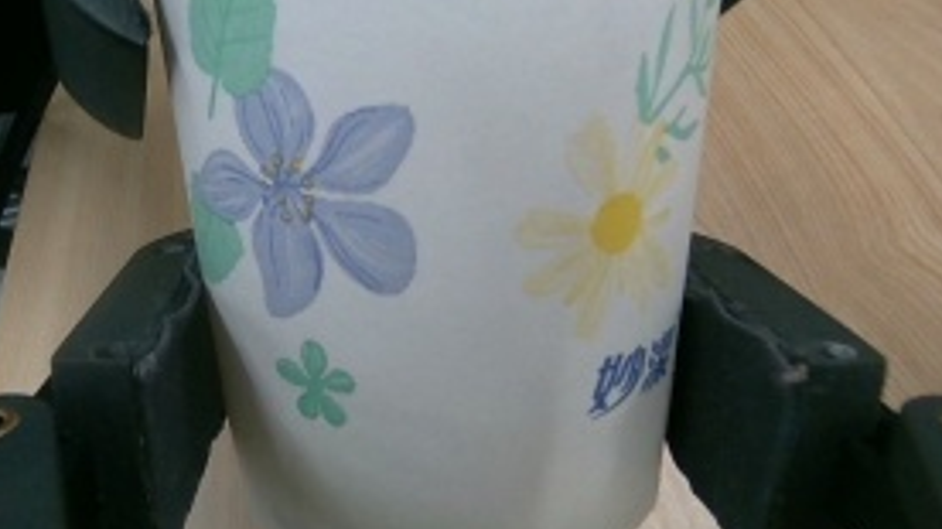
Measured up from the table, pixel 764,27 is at 0.000 meters.
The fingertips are 0.110 meters off the table.
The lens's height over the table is 0.199 meters.
